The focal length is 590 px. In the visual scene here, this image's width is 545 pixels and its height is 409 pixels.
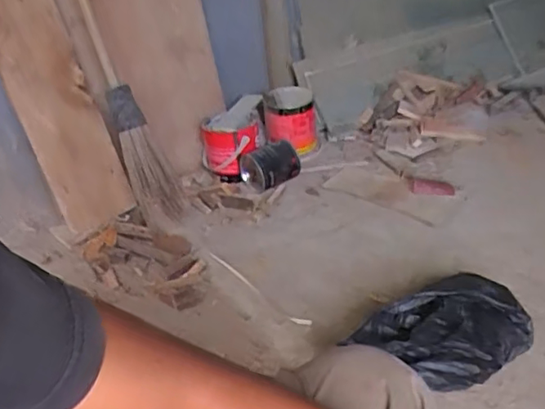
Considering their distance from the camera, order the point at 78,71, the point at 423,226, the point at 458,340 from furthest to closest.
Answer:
the point at 78,71
the point at 423,226
the point at 458,340

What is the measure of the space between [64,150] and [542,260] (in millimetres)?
1135

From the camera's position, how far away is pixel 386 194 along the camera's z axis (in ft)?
4.698

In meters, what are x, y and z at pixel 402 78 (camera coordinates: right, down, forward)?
(0.417, -0.405, 1.875)

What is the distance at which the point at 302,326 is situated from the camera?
1.092 meters

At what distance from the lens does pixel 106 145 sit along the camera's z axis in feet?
4.988

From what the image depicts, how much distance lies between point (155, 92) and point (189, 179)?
268 millimetres

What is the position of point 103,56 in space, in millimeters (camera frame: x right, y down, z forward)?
(-406, -355, 1434)

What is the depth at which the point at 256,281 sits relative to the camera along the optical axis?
3.968 ft

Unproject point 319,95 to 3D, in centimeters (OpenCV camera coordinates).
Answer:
(17.2, -40.2, 216.7)

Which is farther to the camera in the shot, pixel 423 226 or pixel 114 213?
pixel 114 213

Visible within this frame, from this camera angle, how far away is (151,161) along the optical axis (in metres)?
1.435

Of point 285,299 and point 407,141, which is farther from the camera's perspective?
point 407,141

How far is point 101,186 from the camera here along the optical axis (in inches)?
60.43

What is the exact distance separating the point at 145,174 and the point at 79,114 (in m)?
0.241

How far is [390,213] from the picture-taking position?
138.7 cm

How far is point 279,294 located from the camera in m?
1.169

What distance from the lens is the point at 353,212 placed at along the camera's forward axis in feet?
4.600

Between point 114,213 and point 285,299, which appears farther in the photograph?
point 114,213

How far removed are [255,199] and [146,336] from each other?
117.8cm

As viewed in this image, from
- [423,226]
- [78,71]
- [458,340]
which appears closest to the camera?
[458,340]

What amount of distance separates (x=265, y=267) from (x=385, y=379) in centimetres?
84.9

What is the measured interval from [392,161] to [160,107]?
67.7 centimetres
